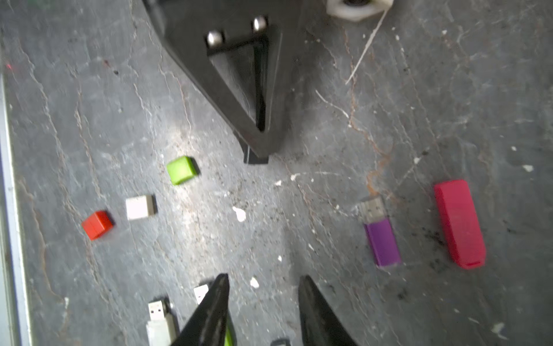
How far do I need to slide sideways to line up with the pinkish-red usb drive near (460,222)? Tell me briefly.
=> 13.7 centimetres right.
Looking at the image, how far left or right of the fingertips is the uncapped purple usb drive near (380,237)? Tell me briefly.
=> Probably 8.2 centimetres right.
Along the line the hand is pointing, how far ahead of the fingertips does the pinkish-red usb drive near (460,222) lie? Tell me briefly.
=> 4.8 centimetres in the pointing direction.
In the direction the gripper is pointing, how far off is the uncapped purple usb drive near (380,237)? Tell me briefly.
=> Close to 4.6 centimetres.
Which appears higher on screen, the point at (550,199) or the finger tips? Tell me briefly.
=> The point at (550,199) is higher in the image.
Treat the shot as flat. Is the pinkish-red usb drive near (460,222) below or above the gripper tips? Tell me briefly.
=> In the shot, the pinkish-red usb drive near (460,222) is above the gripper tips.
